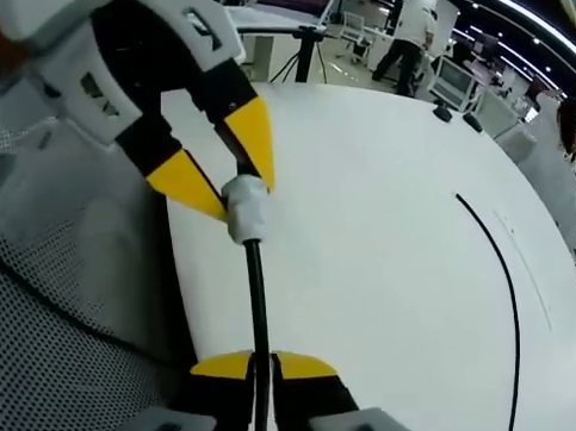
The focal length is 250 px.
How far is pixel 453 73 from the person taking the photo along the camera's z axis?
6.359 ft

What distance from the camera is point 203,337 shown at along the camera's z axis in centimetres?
17.5

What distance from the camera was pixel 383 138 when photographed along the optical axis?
0.440 meters

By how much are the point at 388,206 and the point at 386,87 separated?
3848 millimetres

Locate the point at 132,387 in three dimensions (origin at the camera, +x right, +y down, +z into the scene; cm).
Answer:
(-10.5, 11.6, 11.7)

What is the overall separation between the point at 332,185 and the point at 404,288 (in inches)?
6.12

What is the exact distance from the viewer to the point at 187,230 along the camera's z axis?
0.236 meters

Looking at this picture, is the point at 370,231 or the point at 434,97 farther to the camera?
the point at 434,97

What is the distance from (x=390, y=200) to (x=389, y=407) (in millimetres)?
255

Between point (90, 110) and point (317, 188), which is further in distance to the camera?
point (317, 188)

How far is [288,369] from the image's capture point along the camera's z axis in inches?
3.25

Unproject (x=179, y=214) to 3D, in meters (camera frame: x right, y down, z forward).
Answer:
(-0.113, -0.002, 0.246)

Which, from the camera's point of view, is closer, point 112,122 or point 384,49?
point 112,122

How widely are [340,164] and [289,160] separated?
7.5 centimetres

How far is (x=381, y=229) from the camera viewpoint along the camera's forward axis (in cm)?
28.8

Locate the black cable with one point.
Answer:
(256, 293)

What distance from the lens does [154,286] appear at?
198 mm

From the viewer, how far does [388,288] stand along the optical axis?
23.8 cm
